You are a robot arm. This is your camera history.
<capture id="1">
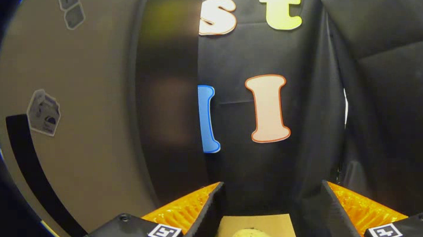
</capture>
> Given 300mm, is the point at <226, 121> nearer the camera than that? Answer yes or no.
No.
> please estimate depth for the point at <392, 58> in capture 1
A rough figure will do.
Around 218mm.
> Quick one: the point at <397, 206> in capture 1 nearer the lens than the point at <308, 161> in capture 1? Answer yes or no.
Yes.
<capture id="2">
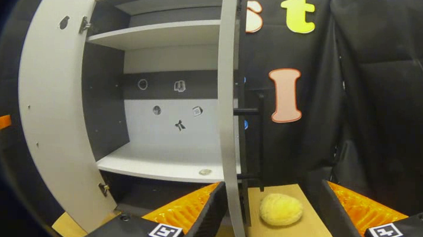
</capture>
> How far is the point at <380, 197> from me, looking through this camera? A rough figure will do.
Around 453mm.
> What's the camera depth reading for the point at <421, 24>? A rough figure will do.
Around 182mm.
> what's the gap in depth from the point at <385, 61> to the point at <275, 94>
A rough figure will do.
Around 454mm.
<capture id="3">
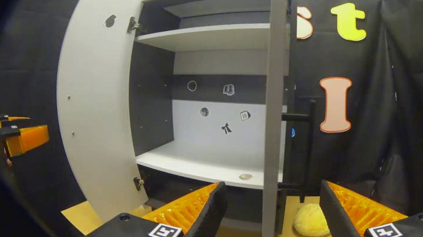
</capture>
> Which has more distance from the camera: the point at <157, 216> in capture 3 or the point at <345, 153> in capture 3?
The point at <345, 153> in capture 3.
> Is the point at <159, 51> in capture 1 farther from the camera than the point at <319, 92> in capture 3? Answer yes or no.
No.
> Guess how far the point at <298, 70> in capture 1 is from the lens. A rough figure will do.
Around 632mm.
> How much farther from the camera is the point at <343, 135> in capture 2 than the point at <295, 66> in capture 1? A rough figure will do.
132mm.
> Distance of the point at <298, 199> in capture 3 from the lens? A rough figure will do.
Around 770mm.
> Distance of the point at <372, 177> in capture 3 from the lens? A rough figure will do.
Around 659mm.
